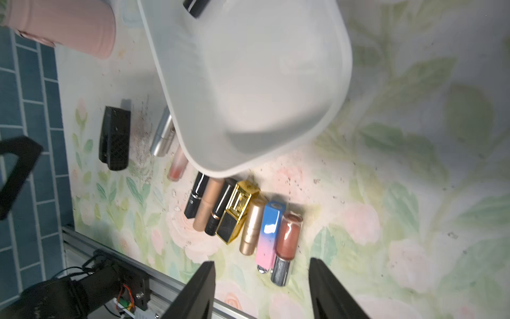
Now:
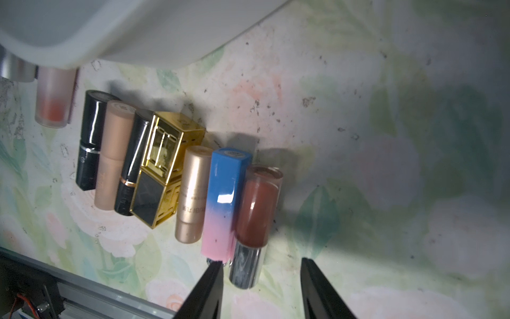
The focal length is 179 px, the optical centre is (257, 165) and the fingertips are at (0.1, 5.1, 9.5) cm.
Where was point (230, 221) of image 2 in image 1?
[273, 243]
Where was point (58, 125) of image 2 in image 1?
[175, 180]
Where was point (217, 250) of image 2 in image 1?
[264, 260]
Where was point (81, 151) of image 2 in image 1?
[190, 197]
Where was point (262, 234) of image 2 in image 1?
[291, 252]
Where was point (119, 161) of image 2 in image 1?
[211, 204]
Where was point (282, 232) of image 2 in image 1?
[303, 254]
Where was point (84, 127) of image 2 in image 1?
[194, 185]
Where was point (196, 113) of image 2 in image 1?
[255, 180]
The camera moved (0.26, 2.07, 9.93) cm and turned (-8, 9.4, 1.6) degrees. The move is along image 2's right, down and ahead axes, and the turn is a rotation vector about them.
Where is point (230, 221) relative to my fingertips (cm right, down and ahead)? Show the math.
In image 1: (273, 243)
Lens distortion: small
With the camera's turn undone = (273, 243) rotated by (8, -9.4, -1.6) degrees = (245, 215)
Disparity in x = 245 - 230 = 15 px
Pixels from centre = 245 - 257 = -12 px
Depth = (focal length · move right - pixels from centre · move ahead) / disparity = (179 · 0.26 - (-12) · 9.93) / 15 = (46.54 - (-119.16)) / 15 = 165.7 / 15 = 11.0 cm
Right of the camera ≈ -1.7 cm
Down from the camera ≈ 3.2 cm
Offset = (right, down, depth) - fingertips = (-1.7, 3.2, 11.0) - (0.1, 5.1, 9.5) = (-1.8, -1.9, 1.5) cm
Would closing now pinch that exact spot? no
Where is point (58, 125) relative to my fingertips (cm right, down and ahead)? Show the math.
In image 1: (175, 180)
Lens distortion: small
With the camera's turn undone = (175, 180) rotated by (8, -9.4, -1.6) degrees = (137, 158)
Disparity in x = 137 - 58 = 79 px
Pixels from centre = 137 - 257 = -120 px
Depth = (focal length · move right - pixels from centre · move ahead) / disparity = (179 · 0.26 - (-120) · 9.93) / 79 = (46.54 - (-1191.6)) / 79 = 1238.14 / 79 = 15.7 cm
Right of the camera ≈ -17.5 cm
Down from the camera ≈ -3.3 cm
Offset = (right, down, depth) - fingertips = (-17.5, -3.3, 15.7) - (0.1, 5.1, 9.5) = (-17.6, -8.4, 6.2) cm
Would closing now pinch that exact spot? no
